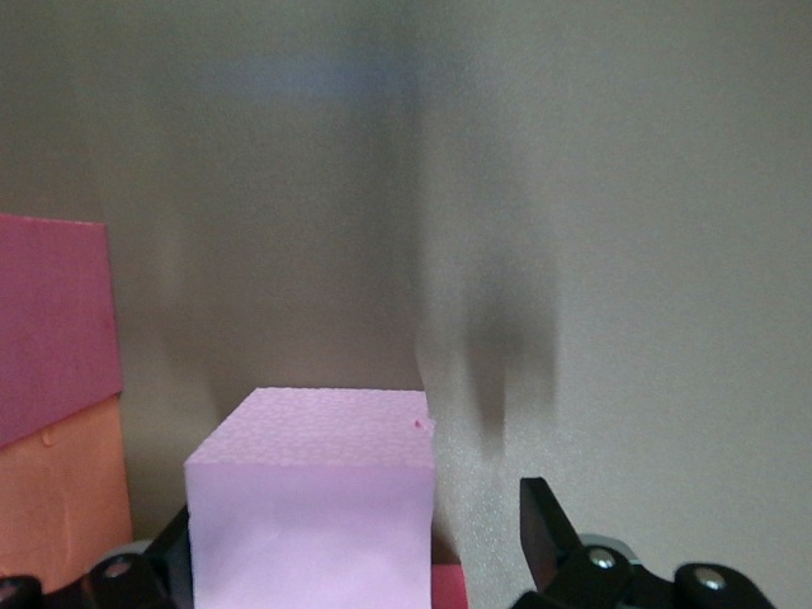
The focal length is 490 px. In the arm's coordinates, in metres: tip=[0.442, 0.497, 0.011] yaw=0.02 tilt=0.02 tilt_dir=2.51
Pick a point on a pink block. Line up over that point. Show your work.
Pink block: pixel (311, 508)
Where the gripper would land: (376, 485)
Offset right in the picture ≈ -0.012 m
Offset up in the picture ≈ 0.016 m, ignoring height (the point only appears below the landing spot because of the viewpoint)
Picture right, in the arm's axes = (cos(yaw), sin(yaw)) = (cos(0.02), sin(0.02)) = (1.000, 0.020)
Picture up, in the arm's axes = (-sin(yaw), cos(yaw)) = (-0.020, 1.000)
Move = offset right × picture right + offset up × picture up = -0.012 × (1.000, 0.020) + 0.016 × (-0.020, 1.000) = (-0.012, 0.016) m
Target = tip + move = (0.442, 0.497) + (-0.012, 0.016) = (0.430, 0.513) m
Distance to move = √((-0.012)² + 0.016²) = 0.02000 m
Lined up before moving (within 0.02 m)? 0.02000 ≥ 0.02, so no
